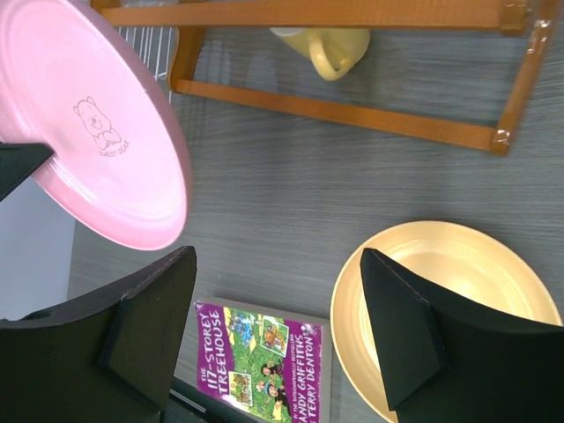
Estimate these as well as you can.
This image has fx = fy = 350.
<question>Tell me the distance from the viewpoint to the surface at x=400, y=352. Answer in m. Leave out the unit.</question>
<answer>0.100</answer>
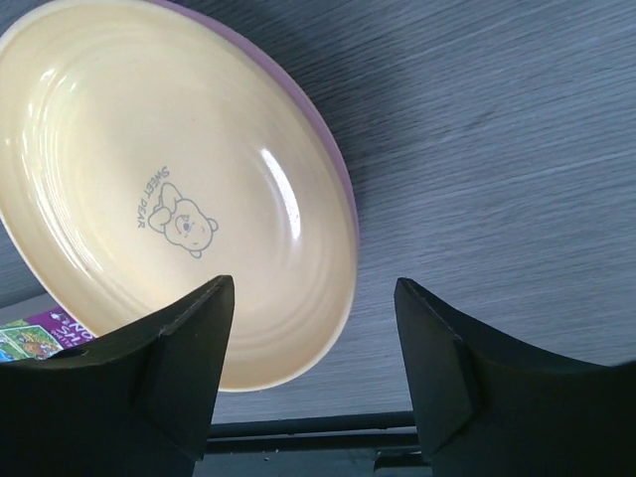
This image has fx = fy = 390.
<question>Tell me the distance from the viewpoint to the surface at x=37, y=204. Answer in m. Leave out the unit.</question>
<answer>0.212</answer>
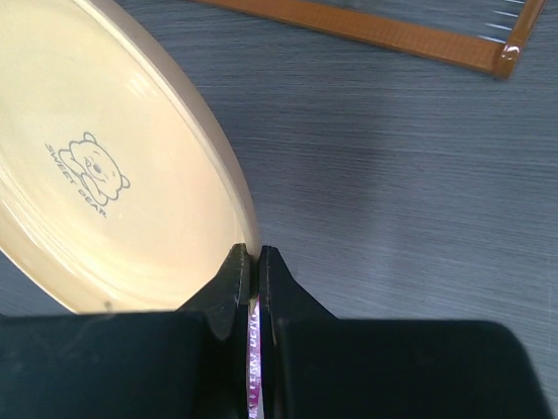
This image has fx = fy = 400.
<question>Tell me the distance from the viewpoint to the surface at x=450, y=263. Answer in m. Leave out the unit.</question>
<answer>0.315</answer>
